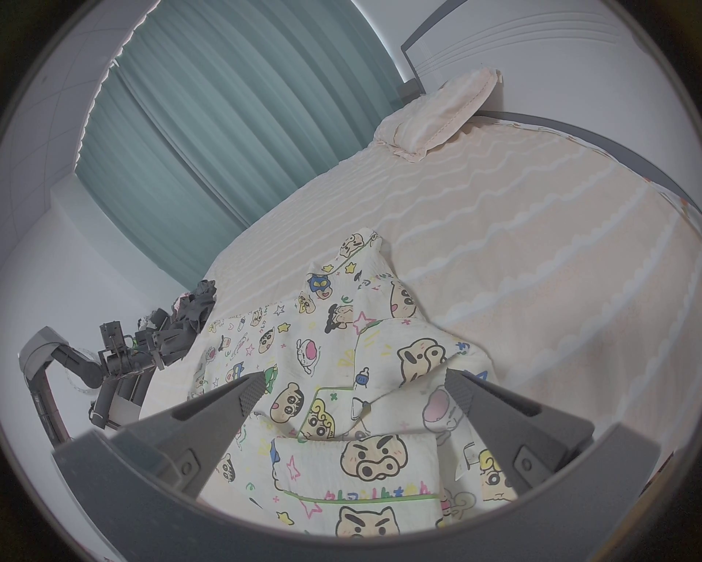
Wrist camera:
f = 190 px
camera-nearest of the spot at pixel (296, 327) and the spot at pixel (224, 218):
The spot at pixel (296, 327)
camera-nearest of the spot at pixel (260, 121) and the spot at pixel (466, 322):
The spot at pixel (466, 322)
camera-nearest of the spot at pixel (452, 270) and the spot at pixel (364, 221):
The spot at pixel (452, 270)
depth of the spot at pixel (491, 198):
23.5 cm
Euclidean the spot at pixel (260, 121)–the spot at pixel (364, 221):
139.8 cm
